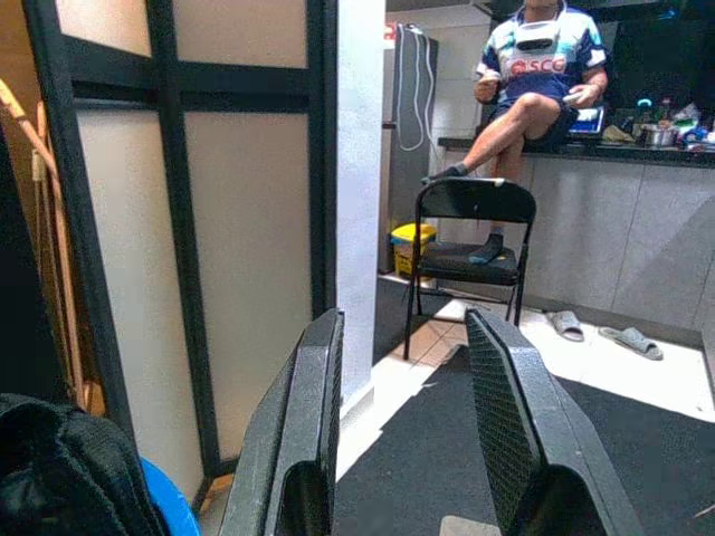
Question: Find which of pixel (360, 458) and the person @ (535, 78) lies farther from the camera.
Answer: The person @ (535, 78).

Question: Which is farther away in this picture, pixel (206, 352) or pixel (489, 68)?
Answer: Pixel (489, 68).

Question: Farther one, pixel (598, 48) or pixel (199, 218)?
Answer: Pixel (598, 48).

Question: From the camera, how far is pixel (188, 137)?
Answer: 86.7cm.

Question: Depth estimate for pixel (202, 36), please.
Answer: 83.0cm.

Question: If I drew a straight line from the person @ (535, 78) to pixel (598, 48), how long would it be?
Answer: 23.7cm.

